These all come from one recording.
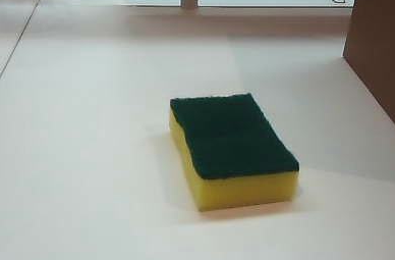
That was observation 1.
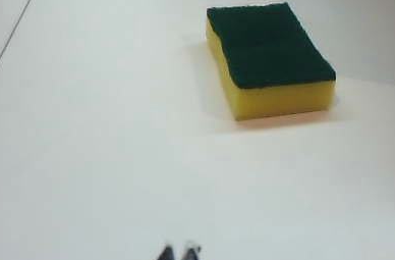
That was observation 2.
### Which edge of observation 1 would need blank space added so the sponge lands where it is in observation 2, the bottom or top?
bottom

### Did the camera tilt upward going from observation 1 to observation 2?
no

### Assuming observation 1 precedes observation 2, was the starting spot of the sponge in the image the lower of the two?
yes

